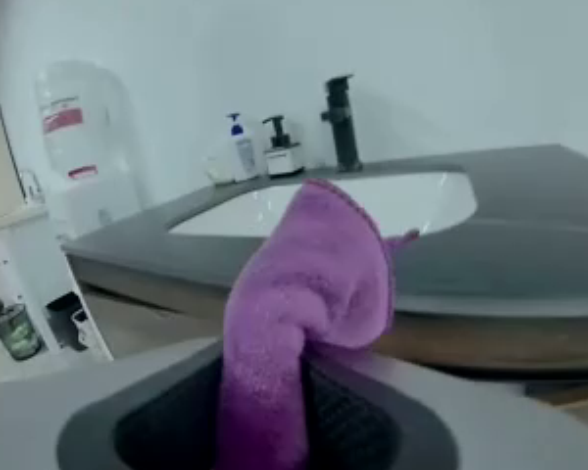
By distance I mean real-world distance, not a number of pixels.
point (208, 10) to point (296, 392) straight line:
88.7 cm
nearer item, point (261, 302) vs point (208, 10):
point (261, 302)
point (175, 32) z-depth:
71.9 cm
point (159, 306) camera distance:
35.8 cm
